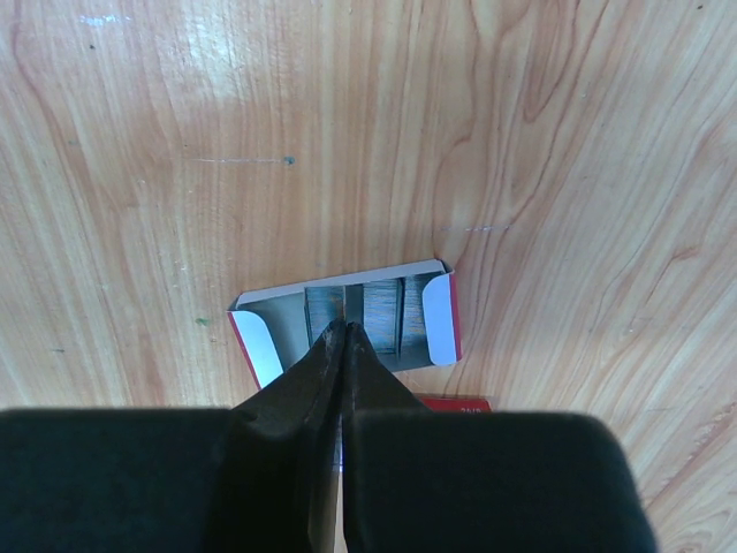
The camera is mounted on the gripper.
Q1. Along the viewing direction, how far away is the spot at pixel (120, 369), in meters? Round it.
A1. 0.16 m

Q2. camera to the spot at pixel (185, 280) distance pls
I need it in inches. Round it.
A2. 6 in

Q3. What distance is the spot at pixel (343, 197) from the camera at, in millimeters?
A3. 132 mm

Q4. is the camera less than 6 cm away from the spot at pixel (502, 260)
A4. No

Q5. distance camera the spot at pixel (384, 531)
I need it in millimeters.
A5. 28 mm

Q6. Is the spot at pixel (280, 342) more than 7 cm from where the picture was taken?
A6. Yes

